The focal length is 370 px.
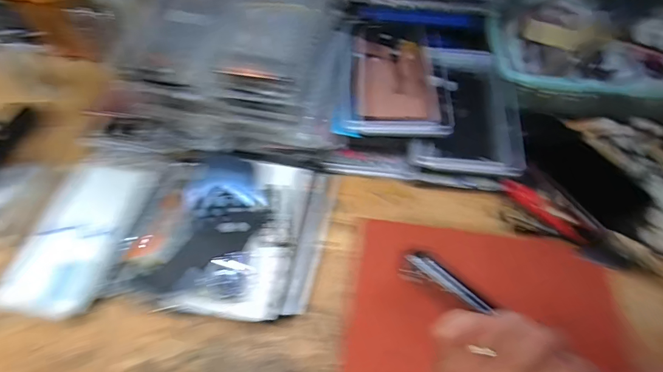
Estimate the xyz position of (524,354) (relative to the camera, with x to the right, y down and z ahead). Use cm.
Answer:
(11.9, 10.5, 22.5)

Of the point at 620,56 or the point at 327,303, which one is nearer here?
the point at 327,303

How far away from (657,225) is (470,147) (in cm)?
19.9

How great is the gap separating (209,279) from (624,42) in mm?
512

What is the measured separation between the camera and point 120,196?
397mm

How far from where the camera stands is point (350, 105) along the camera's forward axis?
400mm

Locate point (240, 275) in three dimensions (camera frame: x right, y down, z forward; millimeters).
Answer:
(-86, 86, 345)

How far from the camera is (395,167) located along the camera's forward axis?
0.42 meters

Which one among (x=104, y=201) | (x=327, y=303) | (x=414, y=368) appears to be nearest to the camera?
(x=414, y=368)

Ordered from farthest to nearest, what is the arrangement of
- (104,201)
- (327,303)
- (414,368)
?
(104,201)
(327,303)
(414,368)

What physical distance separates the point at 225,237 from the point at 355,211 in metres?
0.14

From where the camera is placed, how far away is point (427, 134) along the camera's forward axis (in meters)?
0.39

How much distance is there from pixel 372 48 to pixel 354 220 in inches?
8.40

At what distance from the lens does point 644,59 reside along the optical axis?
0.41 metres

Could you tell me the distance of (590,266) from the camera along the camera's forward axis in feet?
1.16

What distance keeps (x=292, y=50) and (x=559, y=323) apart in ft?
1.20

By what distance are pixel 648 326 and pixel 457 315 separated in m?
0.21

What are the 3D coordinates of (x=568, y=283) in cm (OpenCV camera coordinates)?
(23.0, 9.5, 35.6)

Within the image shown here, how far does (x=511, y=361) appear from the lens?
0.23 meters

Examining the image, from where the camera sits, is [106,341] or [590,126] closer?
[106,341]

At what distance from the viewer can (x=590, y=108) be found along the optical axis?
0.42 metres

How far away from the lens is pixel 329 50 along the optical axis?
0.42 metres

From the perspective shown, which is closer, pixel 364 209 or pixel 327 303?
pixel 327 303
